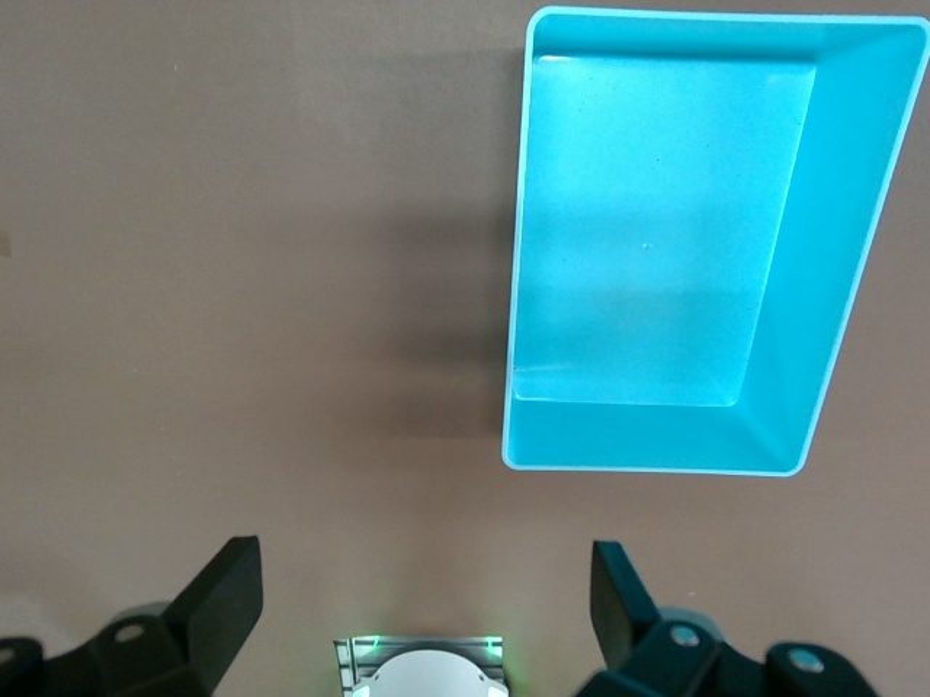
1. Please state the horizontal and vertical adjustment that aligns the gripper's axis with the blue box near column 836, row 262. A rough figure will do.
28 cm to the right / 10 cm up
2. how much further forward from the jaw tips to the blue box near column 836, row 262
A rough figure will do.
approximately 25 cm
